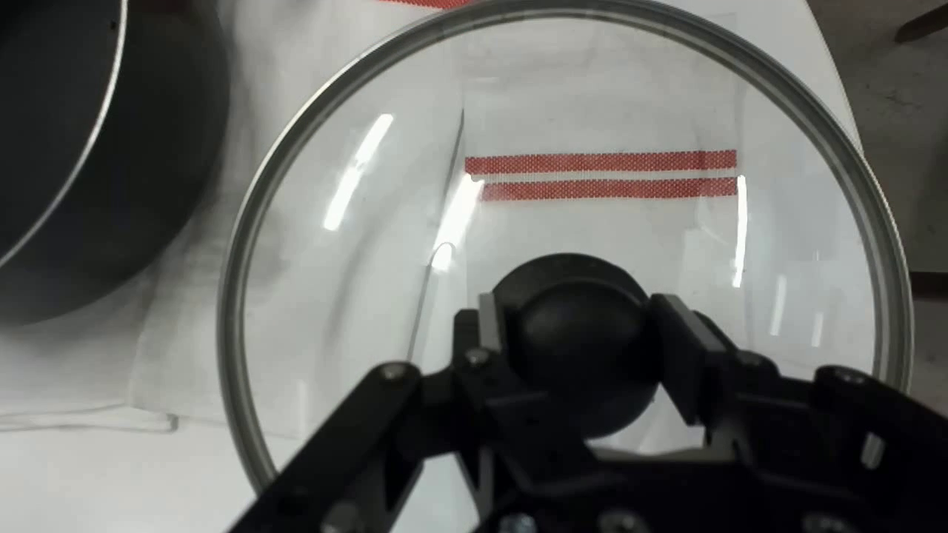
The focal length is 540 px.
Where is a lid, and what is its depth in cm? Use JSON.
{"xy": [548, 126], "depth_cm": 29.2}
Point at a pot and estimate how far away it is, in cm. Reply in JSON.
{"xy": [116, 87], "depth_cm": 19.8}
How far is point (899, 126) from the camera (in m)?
1.065
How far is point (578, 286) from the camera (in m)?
0.157
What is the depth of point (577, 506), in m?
0.075
